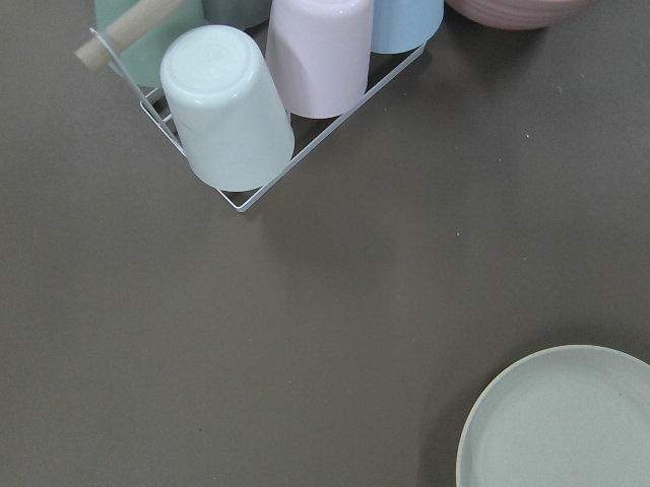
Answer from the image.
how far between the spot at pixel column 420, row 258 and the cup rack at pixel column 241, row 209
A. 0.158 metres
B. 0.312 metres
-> A
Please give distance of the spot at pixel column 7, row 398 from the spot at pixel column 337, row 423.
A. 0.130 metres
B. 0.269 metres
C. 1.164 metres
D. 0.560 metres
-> B
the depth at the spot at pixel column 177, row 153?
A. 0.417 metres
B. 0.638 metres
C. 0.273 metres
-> A
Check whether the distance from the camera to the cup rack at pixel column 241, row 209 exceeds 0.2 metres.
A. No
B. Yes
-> B
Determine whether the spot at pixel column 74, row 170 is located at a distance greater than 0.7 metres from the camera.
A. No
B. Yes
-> A
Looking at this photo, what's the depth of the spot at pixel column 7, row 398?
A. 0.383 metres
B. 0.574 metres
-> A
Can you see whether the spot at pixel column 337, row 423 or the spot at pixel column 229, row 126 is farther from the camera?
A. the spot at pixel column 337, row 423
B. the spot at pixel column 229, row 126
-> A
